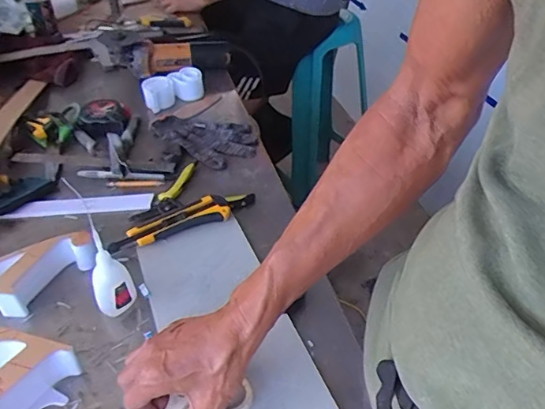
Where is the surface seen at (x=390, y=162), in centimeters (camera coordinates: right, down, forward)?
(9.6, -3.4, 39.8)

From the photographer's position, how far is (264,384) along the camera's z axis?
18.38 inches

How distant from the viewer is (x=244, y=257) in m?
0.627

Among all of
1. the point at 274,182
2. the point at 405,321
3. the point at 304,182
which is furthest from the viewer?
the point at 304,182

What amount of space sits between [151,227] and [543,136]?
1.680ft

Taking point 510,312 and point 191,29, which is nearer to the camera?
point 510,312

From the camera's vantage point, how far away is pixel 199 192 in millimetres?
727

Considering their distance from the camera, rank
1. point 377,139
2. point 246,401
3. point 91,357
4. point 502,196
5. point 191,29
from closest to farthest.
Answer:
point 502,196 < point 377,139 < point 246,401 < point 91,357 < point 191,29

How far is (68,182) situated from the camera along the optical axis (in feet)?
2.423

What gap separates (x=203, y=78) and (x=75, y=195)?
1.365ft

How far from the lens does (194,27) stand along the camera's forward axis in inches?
50.09

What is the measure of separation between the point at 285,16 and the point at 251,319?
110.9 centimetres

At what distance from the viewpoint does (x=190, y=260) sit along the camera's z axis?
617 millimetres

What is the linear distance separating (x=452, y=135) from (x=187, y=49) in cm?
79.6

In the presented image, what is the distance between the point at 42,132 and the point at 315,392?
0.640 meters

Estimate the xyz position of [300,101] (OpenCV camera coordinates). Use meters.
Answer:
(0.091, -0.341, 1.619)

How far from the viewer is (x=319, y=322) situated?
52.3 cm

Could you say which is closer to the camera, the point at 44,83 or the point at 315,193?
the point at 315,193

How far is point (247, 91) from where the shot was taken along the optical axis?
1448mm

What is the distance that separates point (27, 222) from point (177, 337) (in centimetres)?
39.6

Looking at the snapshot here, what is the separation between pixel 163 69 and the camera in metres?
1.080

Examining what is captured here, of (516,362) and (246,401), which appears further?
(246,401)

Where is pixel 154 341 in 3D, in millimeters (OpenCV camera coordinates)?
(-100, 115, 413)
